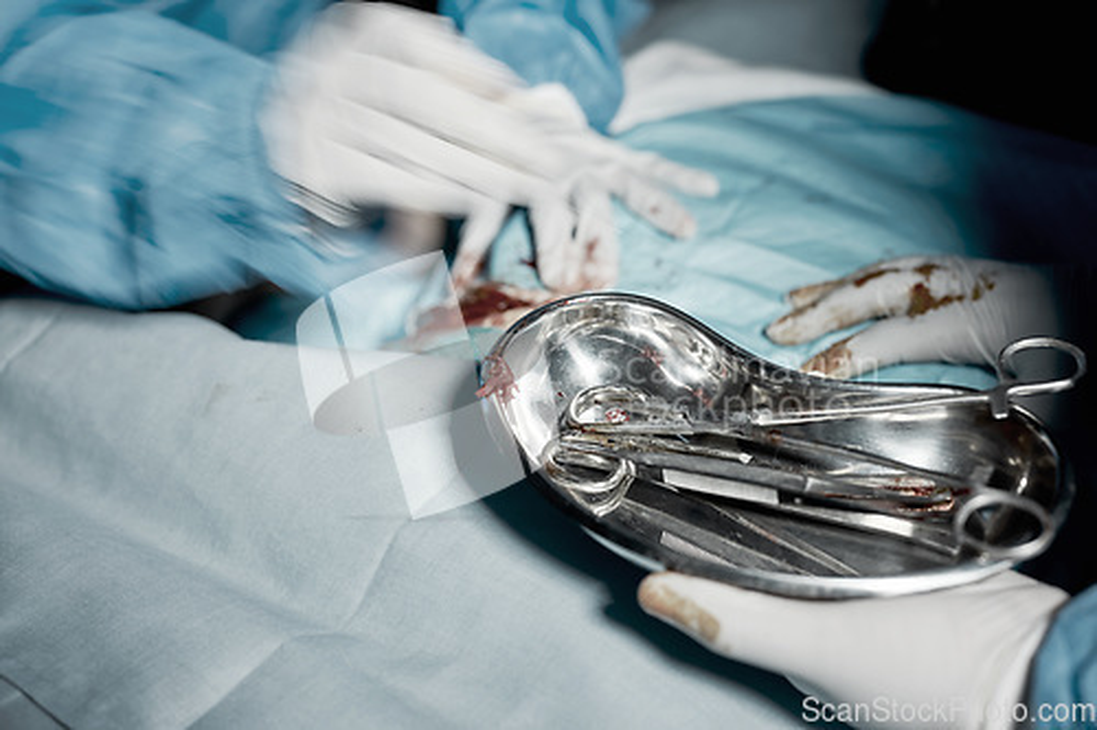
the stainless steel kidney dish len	246 millimeters
